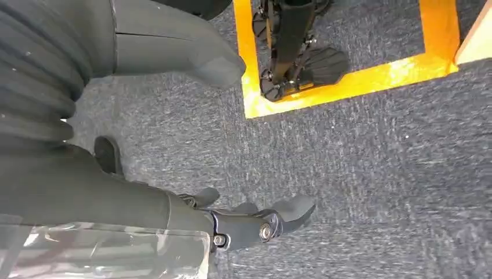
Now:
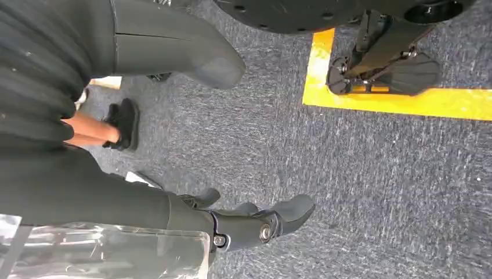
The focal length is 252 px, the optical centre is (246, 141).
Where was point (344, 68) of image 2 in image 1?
[271, 74]
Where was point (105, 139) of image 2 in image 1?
hidden
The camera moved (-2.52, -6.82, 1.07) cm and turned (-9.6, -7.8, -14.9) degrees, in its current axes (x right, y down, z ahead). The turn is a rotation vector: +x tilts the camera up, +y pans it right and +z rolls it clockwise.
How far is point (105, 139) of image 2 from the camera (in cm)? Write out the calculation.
Same point in image 1: hidden, so can't triangulate
Estimated depth ≈ 121.1 cm
